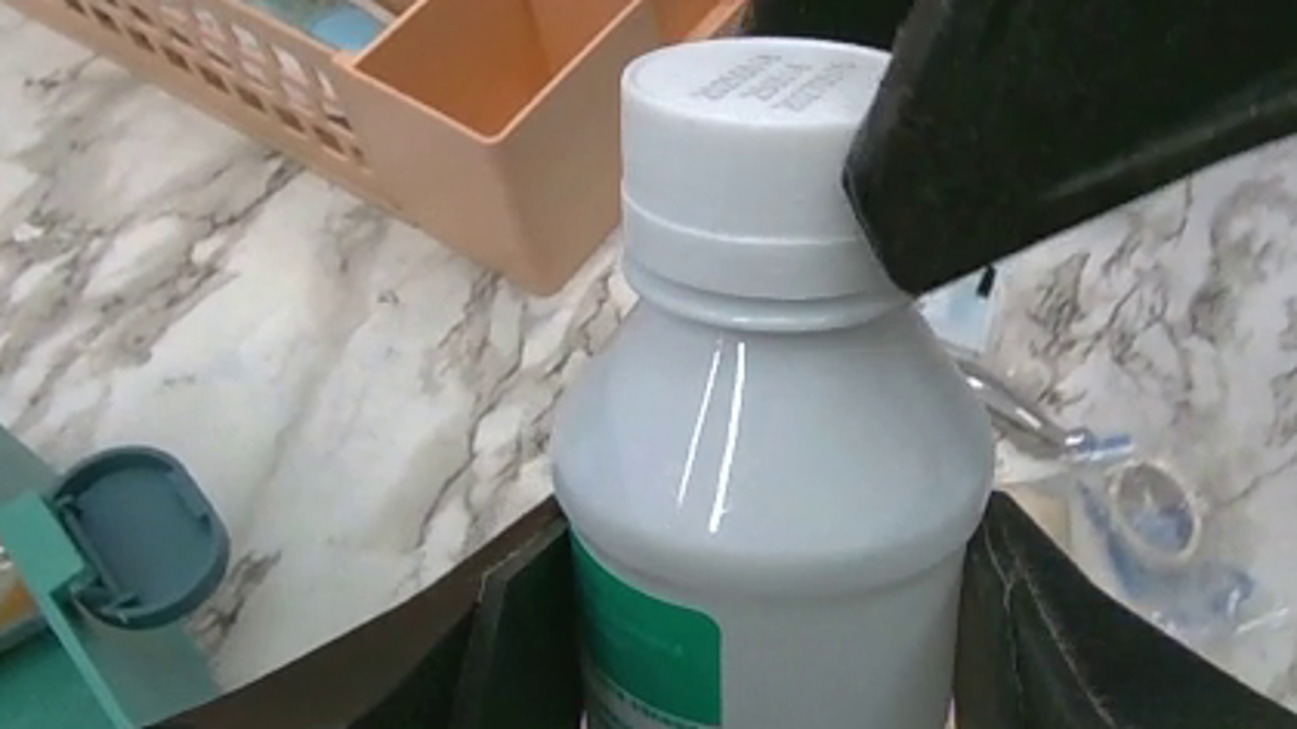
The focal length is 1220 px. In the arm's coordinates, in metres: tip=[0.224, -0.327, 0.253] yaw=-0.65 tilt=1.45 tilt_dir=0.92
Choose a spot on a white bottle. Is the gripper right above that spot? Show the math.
White bottle: at (773, 446)
Spot straight below the gripper: (771, 518)
Gap right in the image: about 0.003 m
Gap up in the image: about -0.013 m, after correcting for the viewing angle (in raw pixels, the point is above the landing spot)
Image right, in the arm's axes = (cos(yaw), sin(yaw)) = (cos(-0.65), sin(-0.65)) = (0.796, -0.605)
Image up, in the arm's axes = (-sin(yaw), cos(yaw)) = (0.605, 0.796)
Move = gap right * image right + gap up * image up = 0.003 * (0.796, -0.605) + (-0.013) * (0.605, 0.796) = (-0.005, -0.012) m
Target = tip + move = (0.224, -0.327) + (-0.005, -0.012) = (0.219, -0.339) m
Length of the move = sqrt((-0.005)^2 + (-0.012)^2) = 0.013 m
Lined up (within 0.02 m)? 0.013 < 0.02, so yes
